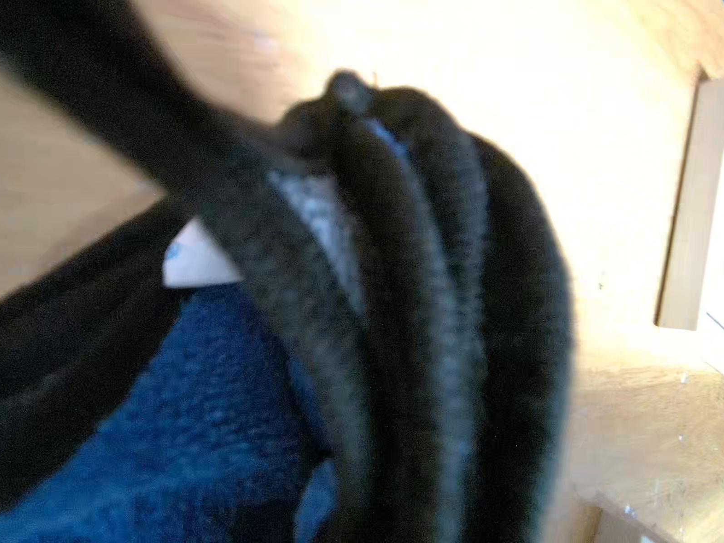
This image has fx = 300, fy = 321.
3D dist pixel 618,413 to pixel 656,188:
15.9 centimetres
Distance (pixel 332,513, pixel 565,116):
21.7 centimetres
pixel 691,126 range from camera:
26.8 centimetres
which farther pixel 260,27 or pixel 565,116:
Pixel 565,116
